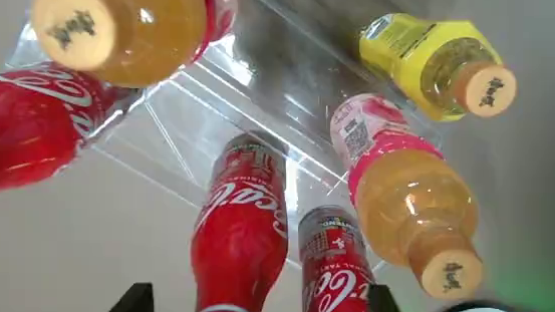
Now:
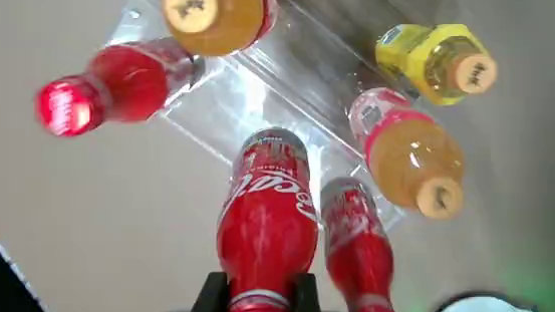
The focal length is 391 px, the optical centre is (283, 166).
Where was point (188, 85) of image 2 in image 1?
[119, 112]
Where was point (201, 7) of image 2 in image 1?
[90, 31]
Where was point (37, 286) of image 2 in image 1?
out of view
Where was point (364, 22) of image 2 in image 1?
[345, 11]
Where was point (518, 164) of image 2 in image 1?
[521, 166]
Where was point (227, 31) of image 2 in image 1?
[148, 53]
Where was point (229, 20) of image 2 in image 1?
[151, 37]
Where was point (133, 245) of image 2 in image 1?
[95, 270]
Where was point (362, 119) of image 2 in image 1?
[345, 138]
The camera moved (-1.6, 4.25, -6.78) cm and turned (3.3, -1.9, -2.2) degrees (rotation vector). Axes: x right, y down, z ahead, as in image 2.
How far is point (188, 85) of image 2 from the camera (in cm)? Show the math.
Match in image 1: (119, 112)
Lens distortion: small
Corrected for the turn = (119, 112) rotated by (-3.3, 1.9, 2.2) degrees = (137, 129)
Shift in x = 137 - 188 = -51 px
Pixels from centre = 137 - 283 = -146 px
Depth = (focal length * move right - pixels from centre * move ahead) / shift = (391 * (-1.6) - (-146) * (-6.78)) / (-51) = (-625.6 - 989.88) / (-51) = -1615.48 / (-51) = 31.7 cm
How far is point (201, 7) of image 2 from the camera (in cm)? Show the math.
Match in image 1: (90, 31)
Lens distortion: small
Corrected for the turn = (90, 31) rotated by (-3.3, 1.9, 2.2) degrees = (114, 51)
Shift in x = 114 - 201 = -87 px
Pixels from centre = 114 - 283 = -169 px
Depth = (focal length * move right - pixels from centre * move ahead) / shift = (391 * (-1.6) - (-169) * (-6.78)) / (-87) = (-625.6 - 1145.82) / (-87) = -1771.42 / (-87) = 20.4 cm
